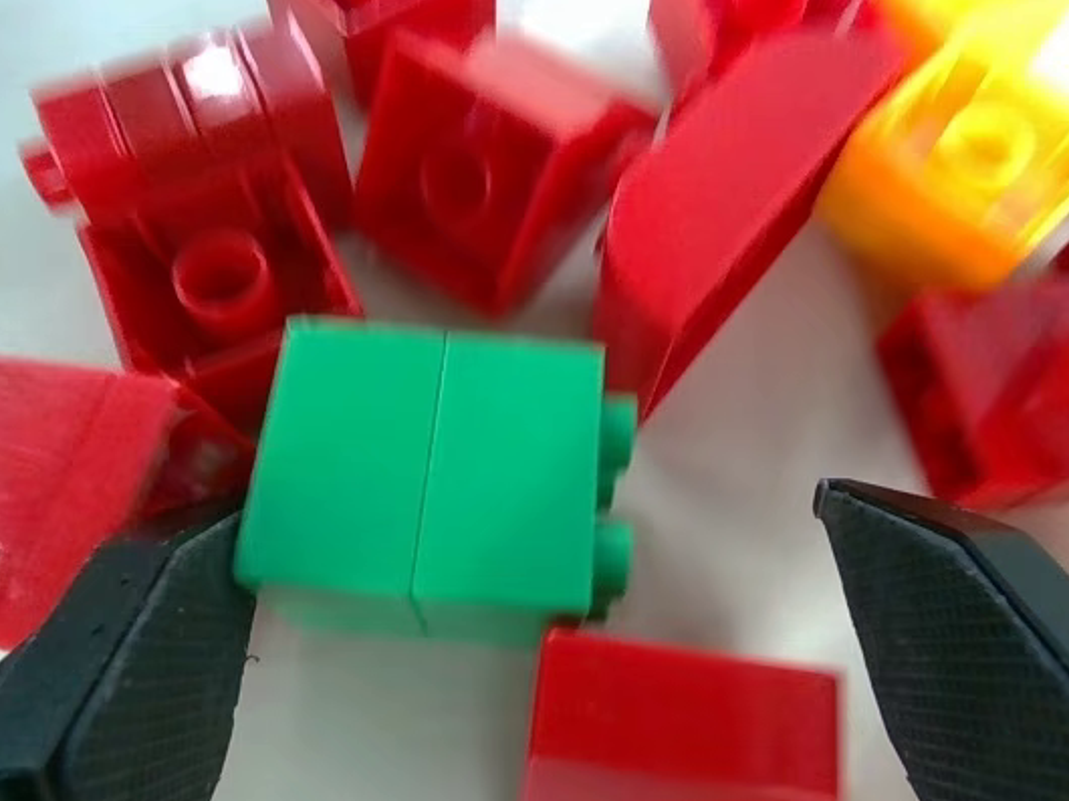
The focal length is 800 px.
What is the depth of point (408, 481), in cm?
8.7
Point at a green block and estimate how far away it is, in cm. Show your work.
Position in the image: (337, 483)
Endpoints: (321, 590), (356, 326)
Span in the image = sqrt((356 - 321)^2 + (590 - 326)^2) = 266 px
Real span ≈ 3.1 cm
Depth = focal length * real span / span in the image = 800 * 3.1 / 266 = 9.3 cm
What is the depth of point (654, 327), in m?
0.10
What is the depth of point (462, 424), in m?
0.09
